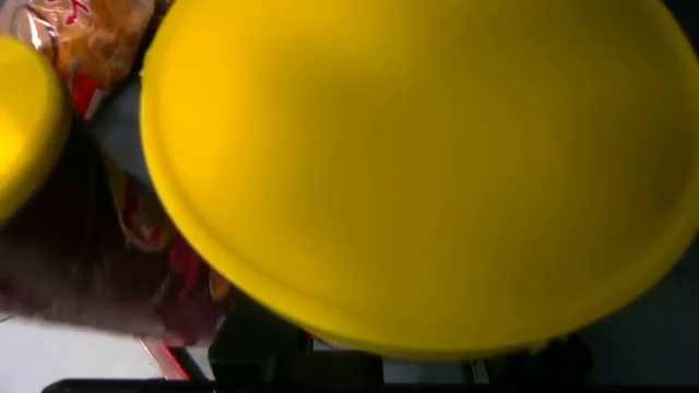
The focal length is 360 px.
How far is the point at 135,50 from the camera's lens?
0.337 m

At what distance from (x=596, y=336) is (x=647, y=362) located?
32mm

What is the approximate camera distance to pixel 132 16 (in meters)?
0.315

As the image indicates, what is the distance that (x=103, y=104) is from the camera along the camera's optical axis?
1.161 ft

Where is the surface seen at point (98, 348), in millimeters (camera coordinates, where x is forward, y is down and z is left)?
(270, 112, 185)

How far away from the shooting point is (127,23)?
315mm

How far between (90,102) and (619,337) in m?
0.475

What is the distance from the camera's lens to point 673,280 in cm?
26.5

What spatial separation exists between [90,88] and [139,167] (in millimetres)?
91

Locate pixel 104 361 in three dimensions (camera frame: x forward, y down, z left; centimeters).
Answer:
(26.7, 12.0, 17.9)

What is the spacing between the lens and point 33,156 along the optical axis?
7.3 cm

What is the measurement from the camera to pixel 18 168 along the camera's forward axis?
0.235 ft

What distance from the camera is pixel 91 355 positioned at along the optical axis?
26.9 cm

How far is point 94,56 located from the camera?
320 mm

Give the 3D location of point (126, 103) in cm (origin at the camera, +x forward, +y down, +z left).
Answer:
(35.7, -9.5, 21.9)
